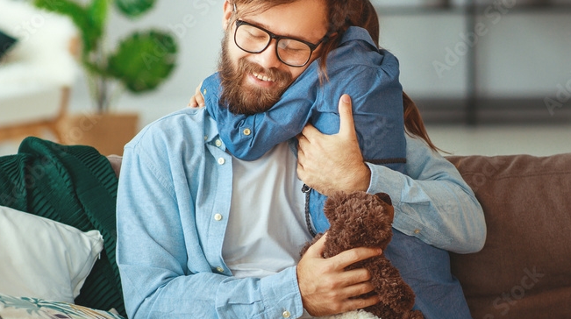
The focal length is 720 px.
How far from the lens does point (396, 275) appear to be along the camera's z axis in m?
1.13

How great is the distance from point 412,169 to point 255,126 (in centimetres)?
32

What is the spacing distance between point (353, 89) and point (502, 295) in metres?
0.54

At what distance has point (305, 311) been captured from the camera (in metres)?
1.18

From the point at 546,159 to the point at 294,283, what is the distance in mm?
684

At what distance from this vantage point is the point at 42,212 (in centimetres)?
134

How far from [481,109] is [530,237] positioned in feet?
12.7

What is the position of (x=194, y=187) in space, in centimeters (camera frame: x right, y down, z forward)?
(-16, 5, 125)

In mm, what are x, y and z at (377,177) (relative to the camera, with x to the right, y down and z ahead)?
(149, 29, 1186)

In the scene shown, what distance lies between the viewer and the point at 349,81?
4.03 ft

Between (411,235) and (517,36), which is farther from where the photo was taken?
(517,36)

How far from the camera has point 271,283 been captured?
1.15m

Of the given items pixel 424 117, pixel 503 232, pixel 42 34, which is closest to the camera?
pixel 503 232

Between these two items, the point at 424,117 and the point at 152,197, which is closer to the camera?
the point at 152,197

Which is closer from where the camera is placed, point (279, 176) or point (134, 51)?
point (279, 176)

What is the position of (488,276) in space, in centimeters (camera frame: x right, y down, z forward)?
(39, 23, 144)

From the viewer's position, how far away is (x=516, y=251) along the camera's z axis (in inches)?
56.6

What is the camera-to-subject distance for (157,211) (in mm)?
1207

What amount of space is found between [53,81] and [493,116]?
120 inches

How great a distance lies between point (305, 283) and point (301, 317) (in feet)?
0.35

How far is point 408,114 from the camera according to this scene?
1416mm

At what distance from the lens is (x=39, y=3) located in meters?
3.82

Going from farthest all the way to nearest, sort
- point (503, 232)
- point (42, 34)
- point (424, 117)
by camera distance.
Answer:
point (424, 117)
point (42, 34)
point (503, 232)
